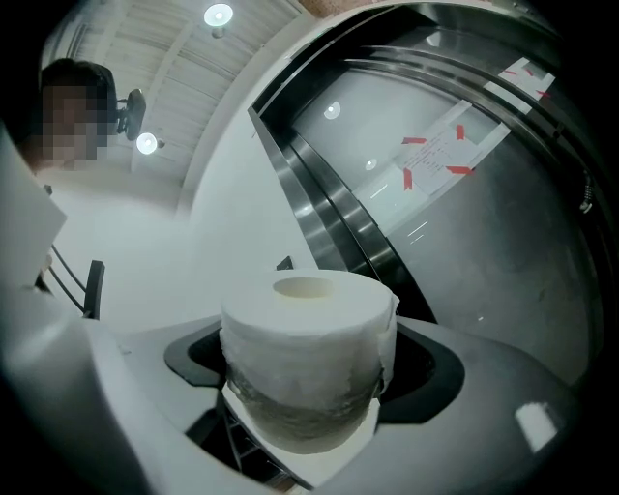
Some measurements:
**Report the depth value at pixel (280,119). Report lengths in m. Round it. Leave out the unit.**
1.05

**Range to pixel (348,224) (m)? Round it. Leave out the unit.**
0.60

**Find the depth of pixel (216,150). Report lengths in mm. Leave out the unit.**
2703

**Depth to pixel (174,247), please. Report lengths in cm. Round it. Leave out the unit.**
281

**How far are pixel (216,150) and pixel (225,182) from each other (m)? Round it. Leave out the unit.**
2.43

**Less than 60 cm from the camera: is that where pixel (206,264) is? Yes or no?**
No

